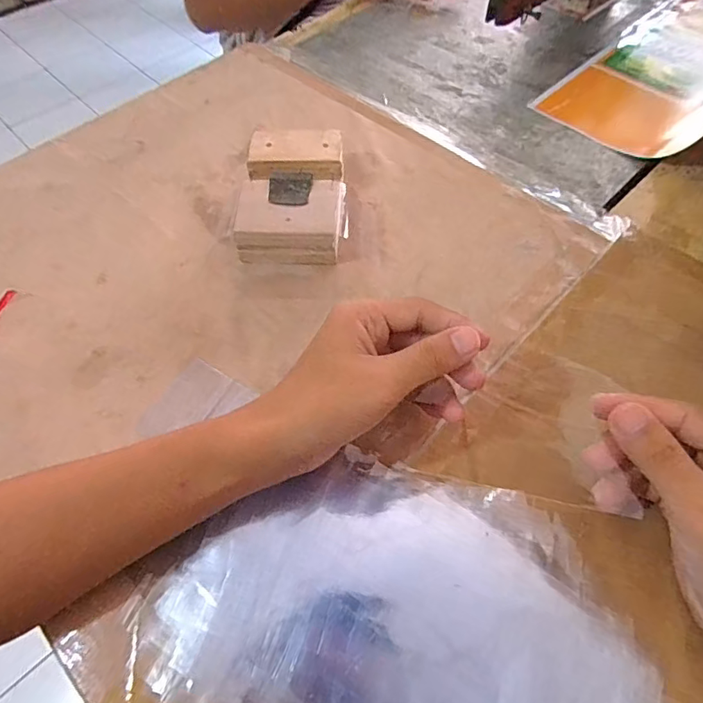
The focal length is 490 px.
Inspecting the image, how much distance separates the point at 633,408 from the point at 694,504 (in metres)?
0.049

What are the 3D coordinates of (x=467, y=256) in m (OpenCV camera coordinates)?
(0.096, -0.079, 0.405)

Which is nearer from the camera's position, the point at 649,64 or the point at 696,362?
the point at 696,362

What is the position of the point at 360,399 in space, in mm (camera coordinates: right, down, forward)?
(5, 24, 247)

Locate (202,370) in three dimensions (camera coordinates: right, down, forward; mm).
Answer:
(-108, 14, 353)

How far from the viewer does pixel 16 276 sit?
1.345 feet

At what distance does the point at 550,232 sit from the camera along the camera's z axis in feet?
1.364

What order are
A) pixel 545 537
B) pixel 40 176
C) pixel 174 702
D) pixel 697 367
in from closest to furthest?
pixel 174 702, pixel 545 537, pixel 697 367, pixel 40 176

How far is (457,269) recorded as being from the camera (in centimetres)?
39.9

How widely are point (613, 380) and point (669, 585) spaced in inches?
5.10

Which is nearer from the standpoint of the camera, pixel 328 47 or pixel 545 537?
pixel 545 537

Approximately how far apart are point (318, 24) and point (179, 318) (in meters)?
0.493

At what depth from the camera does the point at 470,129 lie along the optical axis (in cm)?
51.0

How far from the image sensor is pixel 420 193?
0.454 metres

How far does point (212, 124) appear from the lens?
0.506 metres

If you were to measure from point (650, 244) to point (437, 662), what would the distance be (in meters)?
0.364

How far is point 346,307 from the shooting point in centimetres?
27.6

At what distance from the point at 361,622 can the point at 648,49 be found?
71.3 centimetres

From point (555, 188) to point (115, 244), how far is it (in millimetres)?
399

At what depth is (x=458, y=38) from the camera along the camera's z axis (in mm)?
614

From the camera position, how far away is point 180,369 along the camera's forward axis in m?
0.354

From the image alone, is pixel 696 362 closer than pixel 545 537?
No

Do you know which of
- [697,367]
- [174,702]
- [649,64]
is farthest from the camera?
[649,64]
